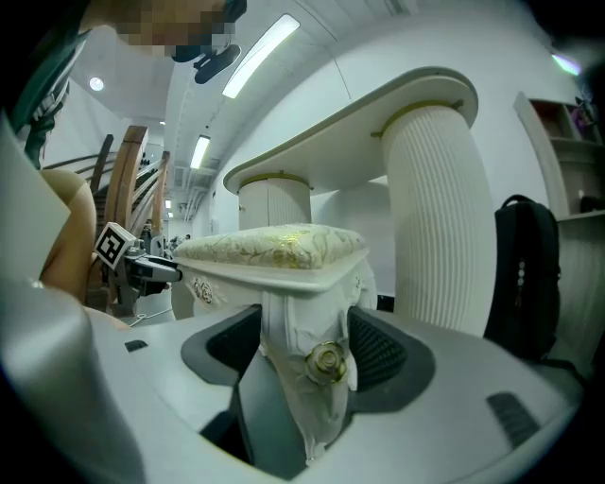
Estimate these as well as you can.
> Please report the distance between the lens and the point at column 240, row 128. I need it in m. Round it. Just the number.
2.2
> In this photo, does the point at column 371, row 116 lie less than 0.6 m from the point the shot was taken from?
Yep
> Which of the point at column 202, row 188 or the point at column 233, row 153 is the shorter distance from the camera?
point at column 233, row 153
